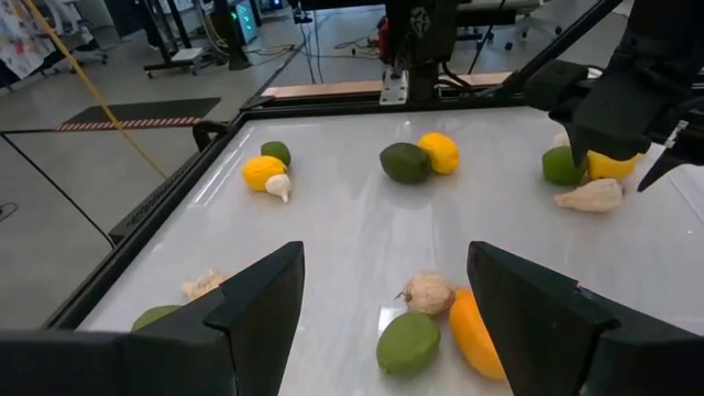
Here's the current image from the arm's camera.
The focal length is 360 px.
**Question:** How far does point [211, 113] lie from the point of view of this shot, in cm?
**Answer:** 286.0 centimeters.

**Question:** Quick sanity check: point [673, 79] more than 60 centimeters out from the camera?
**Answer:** Nope.

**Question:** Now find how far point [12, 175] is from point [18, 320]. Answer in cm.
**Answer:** 159.6 centimeters.

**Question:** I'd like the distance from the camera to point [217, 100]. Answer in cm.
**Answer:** 308.2 centimeters.

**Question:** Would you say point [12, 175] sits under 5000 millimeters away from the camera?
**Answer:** Yep.

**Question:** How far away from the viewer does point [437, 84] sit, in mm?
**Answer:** 663 millimeters.

